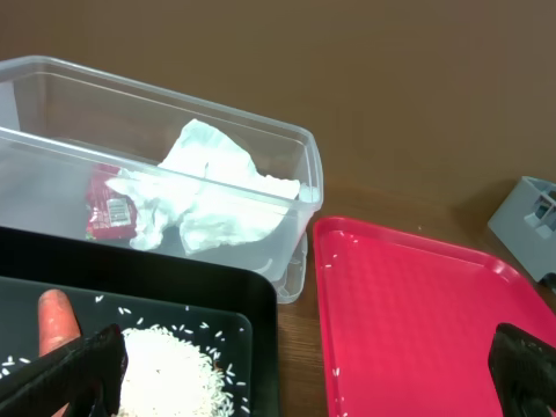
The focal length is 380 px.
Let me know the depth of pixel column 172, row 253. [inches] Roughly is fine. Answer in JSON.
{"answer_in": 13}

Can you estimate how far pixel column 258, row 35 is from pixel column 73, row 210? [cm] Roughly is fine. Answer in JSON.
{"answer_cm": 35}

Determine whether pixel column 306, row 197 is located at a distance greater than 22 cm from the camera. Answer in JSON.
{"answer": true}

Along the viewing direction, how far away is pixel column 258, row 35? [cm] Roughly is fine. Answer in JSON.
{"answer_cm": 53}

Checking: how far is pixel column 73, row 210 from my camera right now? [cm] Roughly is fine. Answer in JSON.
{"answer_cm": 31}

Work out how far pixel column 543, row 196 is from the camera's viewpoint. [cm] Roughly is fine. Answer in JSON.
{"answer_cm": 53}

